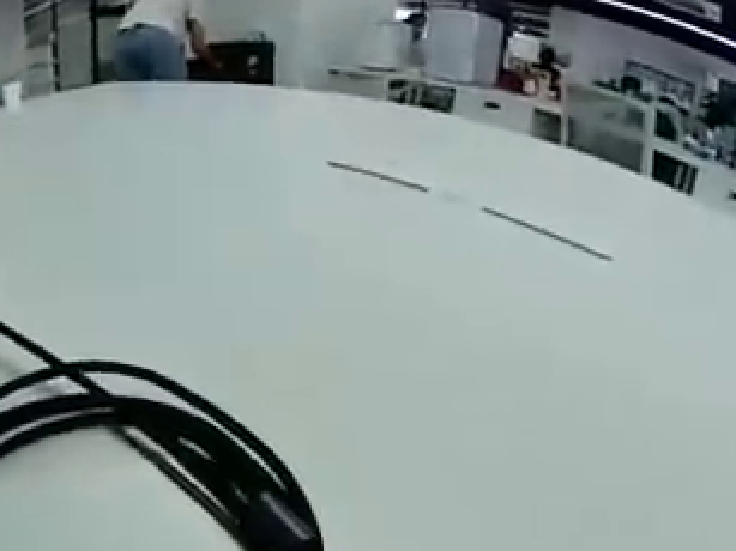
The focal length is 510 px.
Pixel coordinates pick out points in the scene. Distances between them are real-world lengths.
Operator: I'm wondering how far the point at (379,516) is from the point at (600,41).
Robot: 716.9 centimeters
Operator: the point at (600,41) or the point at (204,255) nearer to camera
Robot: the point at (204,255)
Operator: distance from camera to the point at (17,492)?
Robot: 13.1 centimeters
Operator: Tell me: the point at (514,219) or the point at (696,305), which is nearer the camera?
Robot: the point at (696,305)
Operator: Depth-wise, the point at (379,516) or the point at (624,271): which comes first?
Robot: the point at (379,516)
